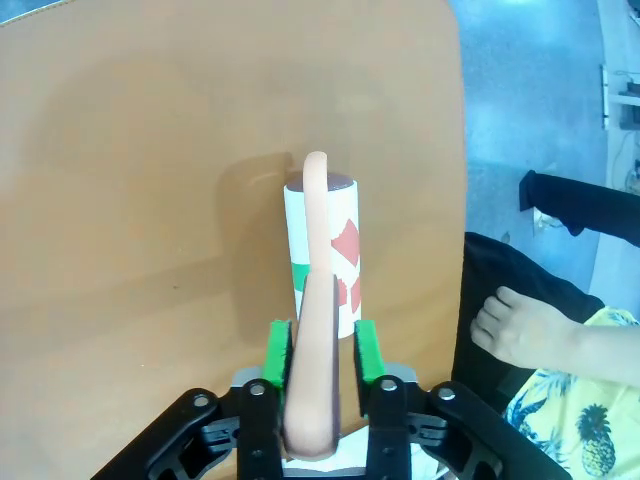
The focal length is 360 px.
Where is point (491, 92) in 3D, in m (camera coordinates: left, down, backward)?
(-0.778, -0.692, -1.414)

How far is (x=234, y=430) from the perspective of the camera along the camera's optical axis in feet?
0.32

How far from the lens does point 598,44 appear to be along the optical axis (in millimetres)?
1834

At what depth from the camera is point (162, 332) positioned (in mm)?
224

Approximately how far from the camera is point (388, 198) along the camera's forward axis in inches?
10.79

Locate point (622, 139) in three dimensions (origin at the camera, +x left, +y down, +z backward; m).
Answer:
(-2.698, -0.944, -2.311)

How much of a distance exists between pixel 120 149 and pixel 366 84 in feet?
0.55

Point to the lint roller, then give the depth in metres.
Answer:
[322,251], 0.158 metres

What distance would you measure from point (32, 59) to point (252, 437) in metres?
0.22

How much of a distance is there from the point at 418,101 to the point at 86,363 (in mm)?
310

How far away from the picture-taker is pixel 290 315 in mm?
266

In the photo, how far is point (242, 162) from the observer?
0.22 meters

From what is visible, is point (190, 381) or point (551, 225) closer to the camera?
point (190, 381)

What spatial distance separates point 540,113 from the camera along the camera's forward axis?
1.63 m

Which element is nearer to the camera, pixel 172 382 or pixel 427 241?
pixel 172 382

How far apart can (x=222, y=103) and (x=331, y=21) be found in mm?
94

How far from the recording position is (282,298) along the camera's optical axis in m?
0.26

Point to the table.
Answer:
[131,200]

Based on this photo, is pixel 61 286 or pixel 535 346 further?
pixel 535 346
